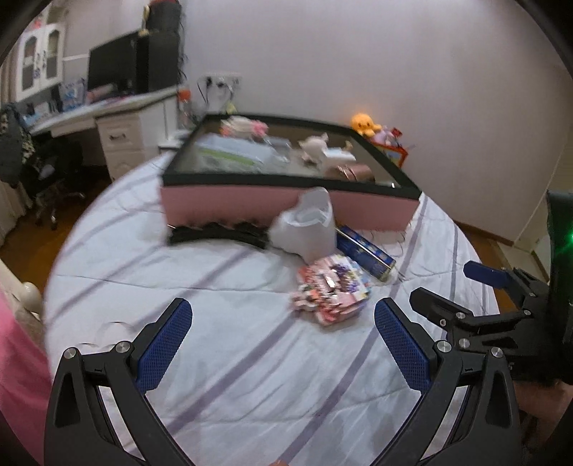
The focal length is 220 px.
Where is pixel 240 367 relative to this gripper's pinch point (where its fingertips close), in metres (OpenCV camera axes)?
(-0.026, 0.048, -0.010)

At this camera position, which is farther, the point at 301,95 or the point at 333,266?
the point at 301,95

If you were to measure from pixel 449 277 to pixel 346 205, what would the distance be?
6.05 inches

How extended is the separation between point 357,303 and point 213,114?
36.8cm

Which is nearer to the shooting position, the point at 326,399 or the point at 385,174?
the point at 326,399

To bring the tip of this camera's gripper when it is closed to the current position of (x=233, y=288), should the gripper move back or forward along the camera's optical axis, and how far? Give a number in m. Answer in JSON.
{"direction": "forward", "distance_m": 0.034}

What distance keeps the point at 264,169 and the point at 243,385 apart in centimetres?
18.4

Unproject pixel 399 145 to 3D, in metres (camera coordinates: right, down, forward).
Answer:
(0.749, -0.571, 1.169)

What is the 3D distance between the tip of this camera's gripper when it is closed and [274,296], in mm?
37

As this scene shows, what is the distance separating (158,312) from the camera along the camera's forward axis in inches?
5.36

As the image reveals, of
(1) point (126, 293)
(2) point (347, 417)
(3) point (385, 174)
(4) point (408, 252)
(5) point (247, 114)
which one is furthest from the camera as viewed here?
(5) point (247, 114)

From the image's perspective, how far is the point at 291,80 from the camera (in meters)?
1.081

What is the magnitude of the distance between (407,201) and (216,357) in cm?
24.2

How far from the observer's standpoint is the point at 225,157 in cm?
21.1

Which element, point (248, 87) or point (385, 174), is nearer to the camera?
point (385, 174)

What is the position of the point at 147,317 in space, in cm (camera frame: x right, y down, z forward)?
(-9.7, 5.9, 13.1)

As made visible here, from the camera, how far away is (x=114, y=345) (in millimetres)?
107

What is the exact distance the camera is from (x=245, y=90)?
3.724 feet

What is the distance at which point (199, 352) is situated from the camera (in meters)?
0.122

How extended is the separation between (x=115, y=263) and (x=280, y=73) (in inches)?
52.80

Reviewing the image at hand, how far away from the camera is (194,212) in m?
0.198

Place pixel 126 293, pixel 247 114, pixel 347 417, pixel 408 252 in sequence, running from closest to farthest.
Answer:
pixel 347 417 → pixel 126 293 → pixel 408 252 → pixel 247 114

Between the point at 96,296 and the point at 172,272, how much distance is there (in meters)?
0.074

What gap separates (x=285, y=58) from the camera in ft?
3.232

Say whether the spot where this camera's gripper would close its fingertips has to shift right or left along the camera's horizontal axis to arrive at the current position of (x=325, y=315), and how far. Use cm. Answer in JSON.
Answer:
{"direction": "right", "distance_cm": 3.2}

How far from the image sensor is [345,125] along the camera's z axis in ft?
4.069

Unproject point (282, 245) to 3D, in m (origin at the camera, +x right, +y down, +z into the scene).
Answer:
(0.001, 0.008, 0.193)
